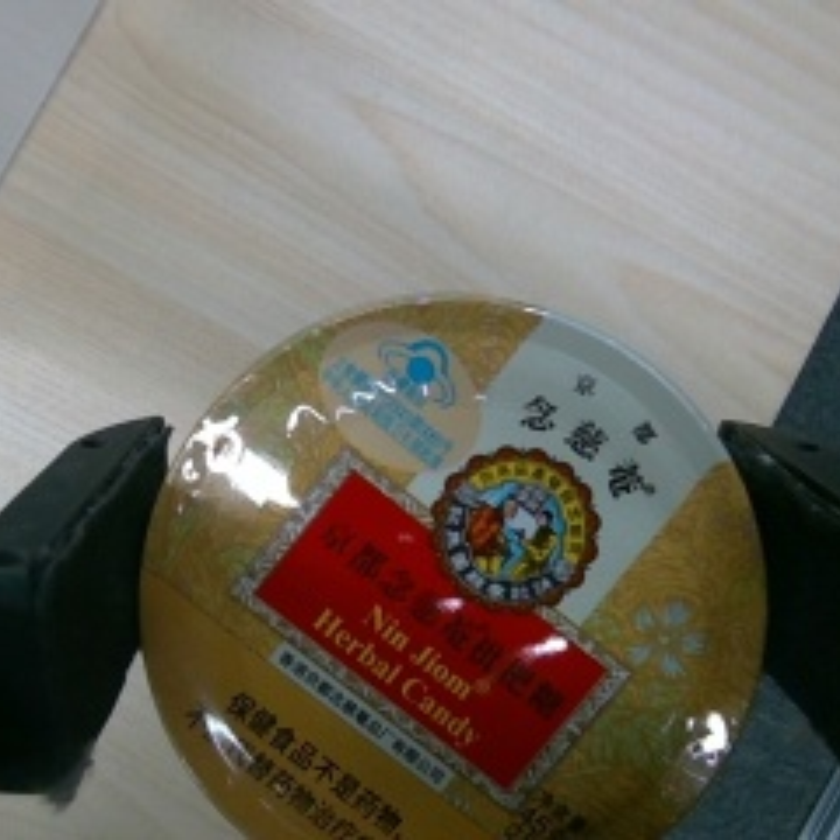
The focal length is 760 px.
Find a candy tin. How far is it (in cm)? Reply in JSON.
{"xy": [453, 579], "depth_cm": 7.1}
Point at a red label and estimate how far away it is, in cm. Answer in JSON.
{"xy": [470, 663], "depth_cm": 7.2}
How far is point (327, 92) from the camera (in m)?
0.202
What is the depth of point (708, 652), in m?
0.071
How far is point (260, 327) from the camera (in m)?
0.201
